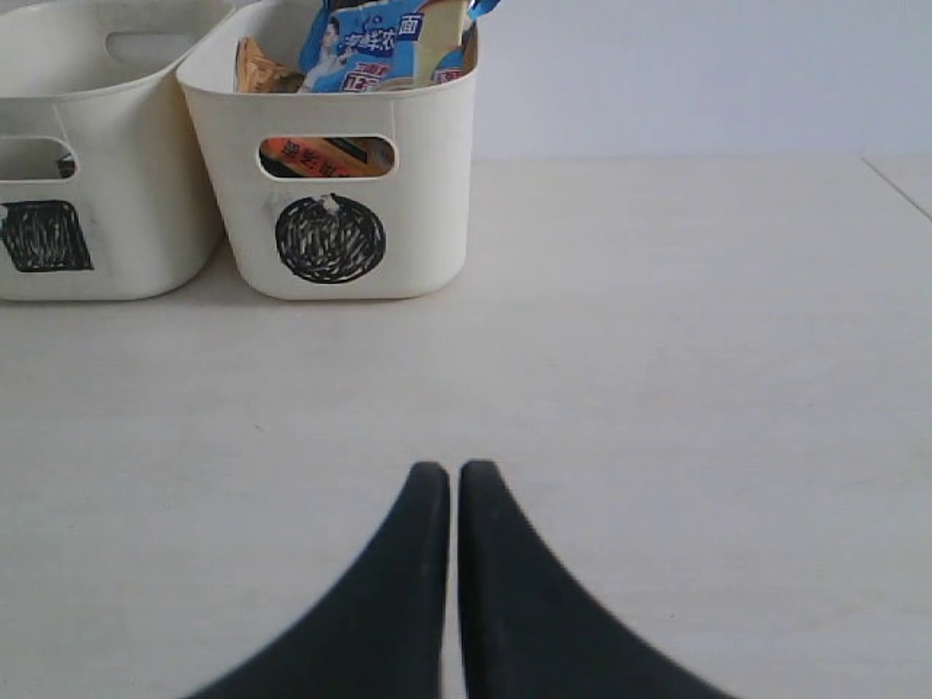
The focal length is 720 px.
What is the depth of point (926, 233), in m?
0.54
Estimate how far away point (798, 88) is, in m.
0.62
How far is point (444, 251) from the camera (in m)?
0.47
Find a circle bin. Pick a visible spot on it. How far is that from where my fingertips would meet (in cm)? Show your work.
Where the fingertips would meet: pixel (460, 510), depth ≈ 12.0 cm
Circle bin: pixel (399, 248), depth ≈ 44.7 cm
Forward = object depth - fingertip depth = 44.7 - 12.0 = 32.7 cm
Right of the fingertips ≈ -3.9 cm
Down from the fingertips ≈ -7.6 cm
Straight-line distance = √(forward² + right² + down²) = √(32.7² + (-3.9)² + (-7.6)²) = 33.8 cm
